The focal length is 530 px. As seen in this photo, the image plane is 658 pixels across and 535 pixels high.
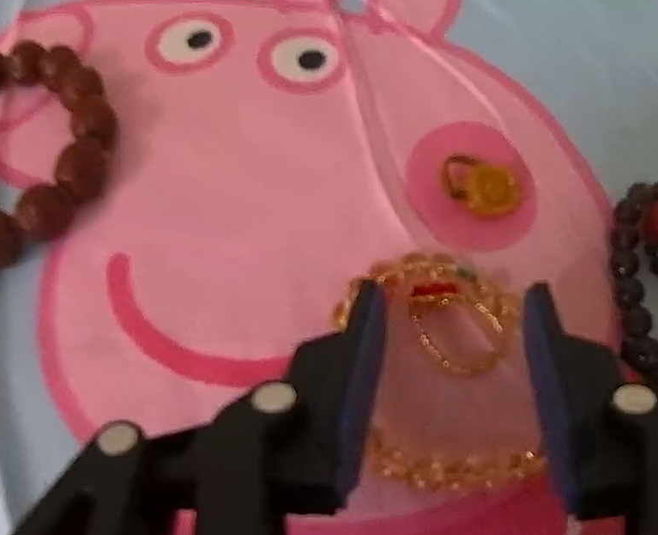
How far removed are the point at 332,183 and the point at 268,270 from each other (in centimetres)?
3.4

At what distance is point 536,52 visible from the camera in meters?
0.189

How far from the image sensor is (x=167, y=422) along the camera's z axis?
0.404ft

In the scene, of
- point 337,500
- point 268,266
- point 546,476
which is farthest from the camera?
point 268,266

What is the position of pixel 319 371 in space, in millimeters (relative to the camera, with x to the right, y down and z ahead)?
(-2, 18, 92)

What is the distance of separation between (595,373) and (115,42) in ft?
0.630

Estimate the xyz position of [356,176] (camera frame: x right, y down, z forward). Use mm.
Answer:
(8, -27, 157)

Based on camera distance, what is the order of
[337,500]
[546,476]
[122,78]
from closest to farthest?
[337,500] < [546,476] < [122,78]

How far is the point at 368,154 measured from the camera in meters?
0.161

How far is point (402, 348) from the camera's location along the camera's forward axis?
0.134 metres

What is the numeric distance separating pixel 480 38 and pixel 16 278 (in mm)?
189

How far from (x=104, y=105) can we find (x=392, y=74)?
101 millimetres

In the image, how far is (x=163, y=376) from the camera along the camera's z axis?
128 millimetres

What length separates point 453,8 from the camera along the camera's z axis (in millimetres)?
198

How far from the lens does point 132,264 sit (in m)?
0.141

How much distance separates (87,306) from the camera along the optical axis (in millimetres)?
135

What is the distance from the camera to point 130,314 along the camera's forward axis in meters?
0.135

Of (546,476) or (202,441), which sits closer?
(202,441)

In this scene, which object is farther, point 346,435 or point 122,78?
point 122,78

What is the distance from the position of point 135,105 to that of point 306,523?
13.7 centimetres

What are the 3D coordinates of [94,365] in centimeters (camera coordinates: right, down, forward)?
(-6.2, 2.7, 12.8)

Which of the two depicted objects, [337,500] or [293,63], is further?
[293,63]

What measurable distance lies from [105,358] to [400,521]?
0.082 metres
